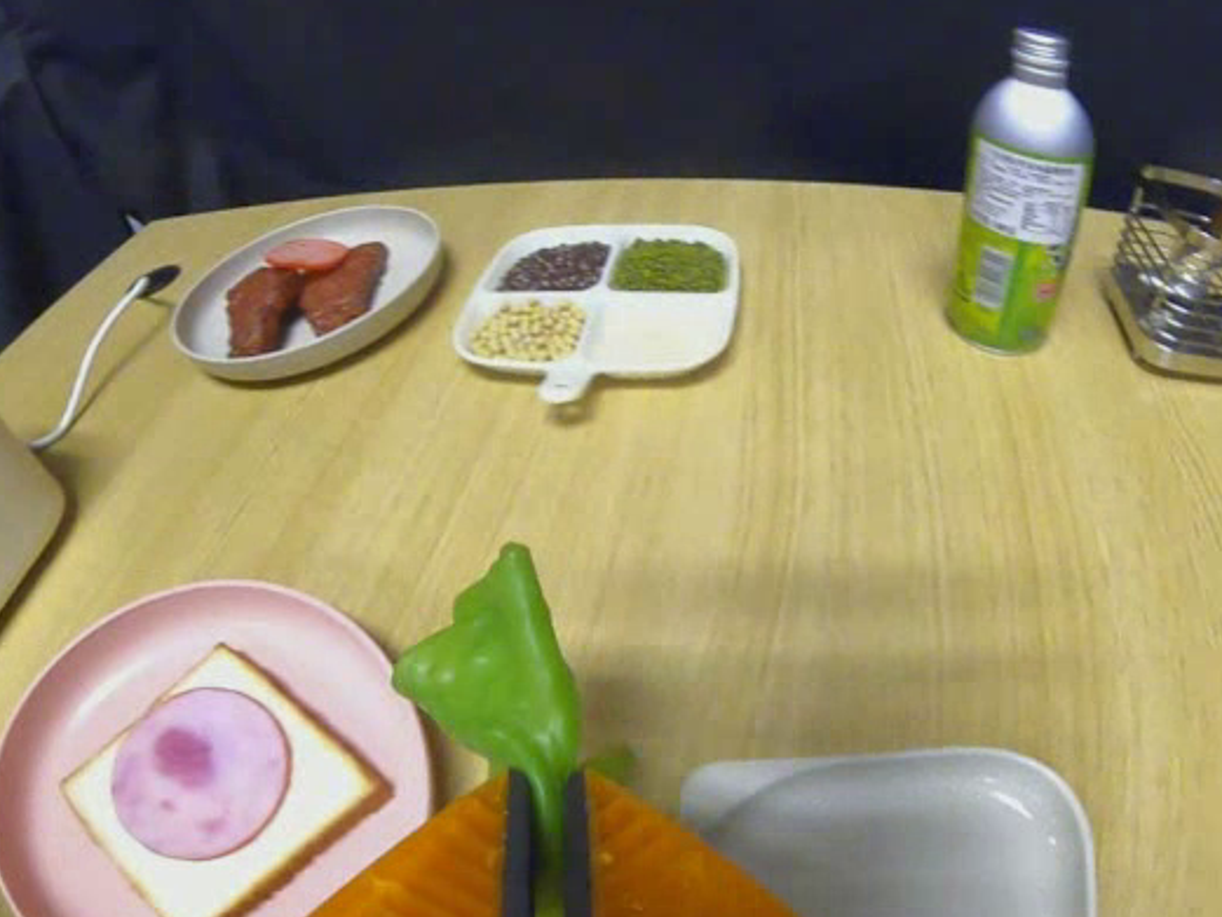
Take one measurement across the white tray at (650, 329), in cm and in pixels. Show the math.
Physical size ≈ 16.1 cm
Edges: (457, 319), (736, 308)
Apparent size = sqrt((736 - 457)^2 + (319 - 308)^2) = 279 px
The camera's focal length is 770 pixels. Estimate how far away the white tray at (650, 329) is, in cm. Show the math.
Distance from the camera = focal length * physical size / apparent size = 770 * 16.1 / 279 = 44.4 cm
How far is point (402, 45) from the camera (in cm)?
64.9
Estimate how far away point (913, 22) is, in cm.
45.2
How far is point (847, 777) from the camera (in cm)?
21.9
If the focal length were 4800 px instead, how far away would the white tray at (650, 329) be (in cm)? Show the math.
Distance from the camera = focal length * physical size / apparent size = 4800 * 16.1 / 279 = 277.0 cm
